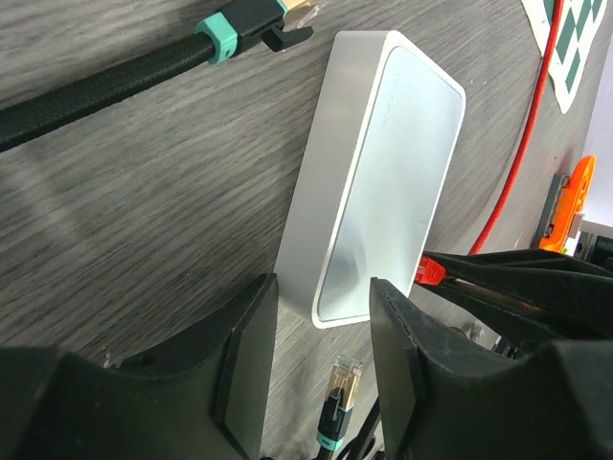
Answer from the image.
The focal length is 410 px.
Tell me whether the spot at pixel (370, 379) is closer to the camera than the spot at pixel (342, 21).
no

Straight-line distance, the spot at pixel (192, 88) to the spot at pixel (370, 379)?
~19.6 centimetres

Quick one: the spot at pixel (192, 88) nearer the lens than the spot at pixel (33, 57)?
no

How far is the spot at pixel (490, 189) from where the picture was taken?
The camera is 32.1 centimetres from the spot at pixel (490, 189).

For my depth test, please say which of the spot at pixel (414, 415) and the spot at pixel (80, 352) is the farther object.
The spot at pixel (80, 352) is further.

